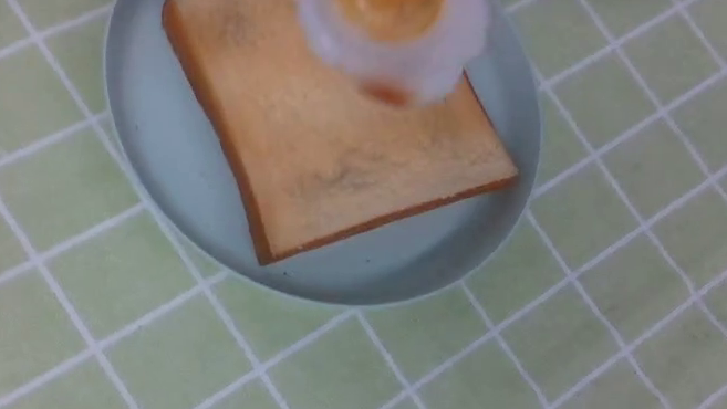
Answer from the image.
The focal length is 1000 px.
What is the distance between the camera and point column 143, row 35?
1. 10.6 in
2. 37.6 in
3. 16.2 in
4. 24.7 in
3
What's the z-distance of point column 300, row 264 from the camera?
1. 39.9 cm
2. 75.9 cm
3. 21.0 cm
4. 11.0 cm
1
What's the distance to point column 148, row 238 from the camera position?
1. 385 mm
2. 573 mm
1
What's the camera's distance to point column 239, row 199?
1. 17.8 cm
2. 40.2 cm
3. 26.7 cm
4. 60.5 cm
2
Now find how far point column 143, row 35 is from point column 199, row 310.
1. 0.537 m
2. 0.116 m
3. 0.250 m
2
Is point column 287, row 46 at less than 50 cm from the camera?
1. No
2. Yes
2
